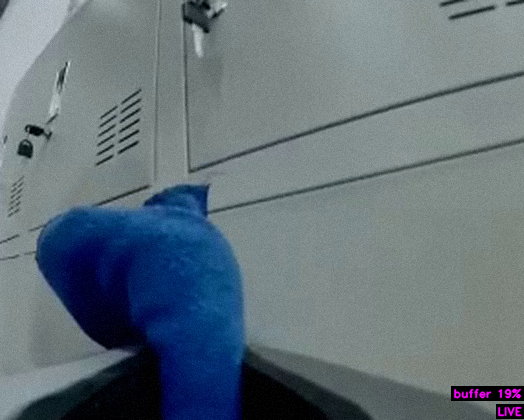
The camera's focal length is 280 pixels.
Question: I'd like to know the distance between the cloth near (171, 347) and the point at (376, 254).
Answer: 93 millimeters.

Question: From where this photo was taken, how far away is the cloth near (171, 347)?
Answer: 80 millimeters.

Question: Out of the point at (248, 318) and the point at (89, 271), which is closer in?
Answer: The point at (89, 271).

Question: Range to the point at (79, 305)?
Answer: 91 millimeters.

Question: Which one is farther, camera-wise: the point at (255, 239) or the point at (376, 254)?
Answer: The point at (255, 239).

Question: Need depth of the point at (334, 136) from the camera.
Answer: 141 millimeters.

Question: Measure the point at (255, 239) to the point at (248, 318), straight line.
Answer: 42 millimeters.

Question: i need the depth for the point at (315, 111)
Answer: 148 millimeters.

